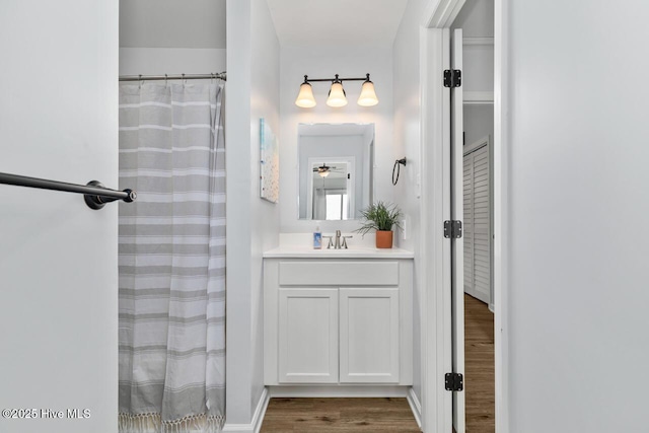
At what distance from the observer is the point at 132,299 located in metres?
2.08

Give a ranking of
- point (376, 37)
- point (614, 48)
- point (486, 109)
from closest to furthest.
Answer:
1. point (614, 48)
2. point (376, 37)
3. point (486, 109)

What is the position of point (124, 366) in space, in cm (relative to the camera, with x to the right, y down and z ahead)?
(-107, 80, 207)

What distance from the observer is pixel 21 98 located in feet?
1.69

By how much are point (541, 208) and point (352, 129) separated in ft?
7.88

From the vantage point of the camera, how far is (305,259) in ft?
7.88

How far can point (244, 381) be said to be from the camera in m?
1.98

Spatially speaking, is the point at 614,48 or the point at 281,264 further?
the point at 281,264

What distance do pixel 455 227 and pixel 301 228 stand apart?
4.82 ft

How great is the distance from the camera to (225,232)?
209 cm

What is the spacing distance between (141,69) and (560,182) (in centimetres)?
286

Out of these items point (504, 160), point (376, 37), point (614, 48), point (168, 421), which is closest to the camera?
point (614, 48)

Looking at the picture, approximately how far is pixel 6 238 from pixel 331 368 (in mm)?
2165

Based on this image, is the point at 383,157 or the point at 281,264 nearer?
the point at 281,264

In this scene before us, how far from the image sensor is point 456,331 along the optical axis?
198 centimetres

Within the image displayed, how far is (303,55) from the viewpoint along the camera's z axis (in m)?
3.17

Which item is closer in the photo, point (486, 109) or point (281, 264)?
point (281, 264)

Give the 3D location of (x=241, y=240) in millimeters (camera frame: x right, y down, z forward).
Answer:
(-423, 125, 1990)

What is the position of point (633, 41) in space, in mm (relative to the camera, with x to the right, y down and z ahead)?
(508, -289, 640)

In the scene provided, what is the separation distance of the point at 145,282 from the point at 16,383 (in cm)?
168

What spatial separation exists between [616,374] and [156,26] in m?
2.86

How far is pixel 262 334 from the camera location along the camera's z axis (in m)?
2.33

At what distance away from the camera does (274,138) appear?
2.76 metres
